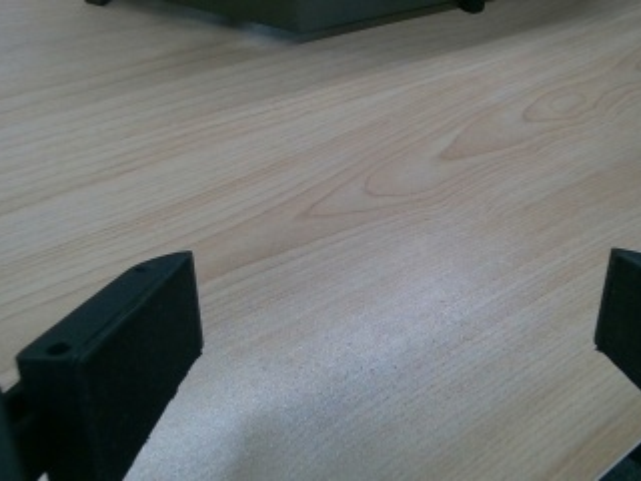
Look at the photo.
Which object, the point at [523, 25] or the point at [557, 113], has more distance to the camera? the point at [523, 25]
What is the distance between the camera and the point at [27, 385]? 6.2 cm
What's the depth of the point at [521, 251] in this frame? 20.3 cm
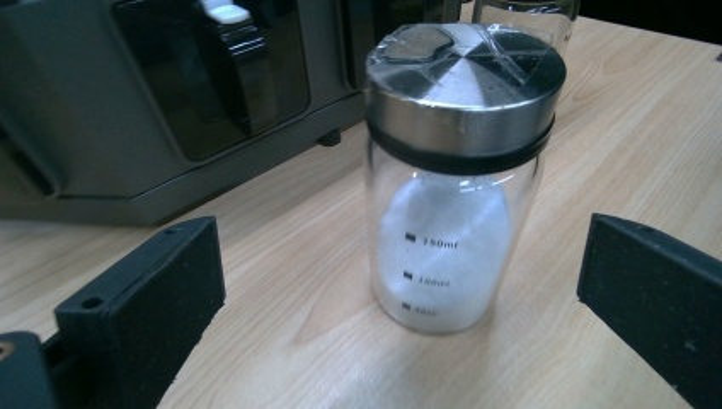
Which object, the point at [356, 367] or the point at [419, 229], has more distance to the camera? the point at [356, 367]
What is the distance between the camera and the point at [348, 208]? 22.6 cm
What's the depth of the point at [450, 174] in this frame? 11.6 cm
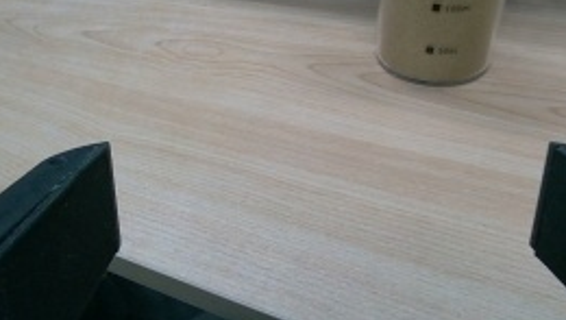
Which object, the point at [473, 88] or the point at [220, 197], has more distance to the camera? the point at [473, 88]
What is the distance between the camera and the point at [484, 236]? 16.0 cm
What's the depth of the point at [416, 207] in this frame? 17.1 cm
